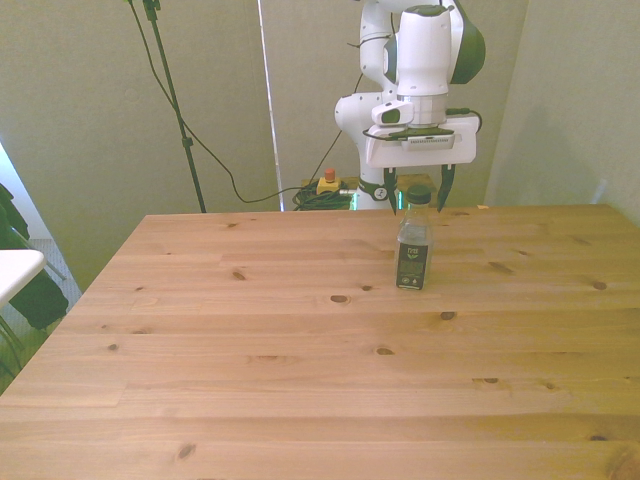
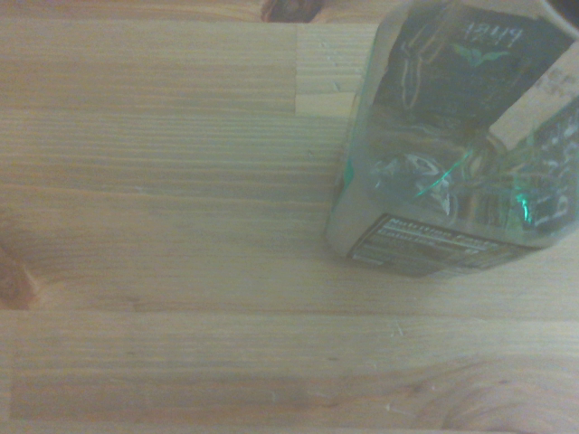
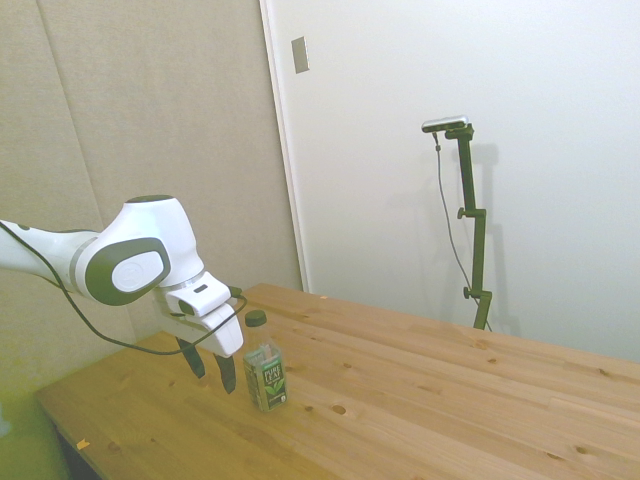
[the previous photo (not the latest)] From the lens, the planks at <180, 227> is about 25.1 cm away.
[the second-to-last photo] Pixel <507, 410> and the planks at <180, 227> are 16.3 cm apart.
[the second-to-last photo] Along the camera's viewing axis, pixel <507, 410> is 23.5 cm out.
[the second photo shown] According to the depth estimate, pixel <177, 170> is 25.5 cm from the camera.
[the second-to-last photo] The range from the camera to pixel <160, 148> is 25.7 cm.
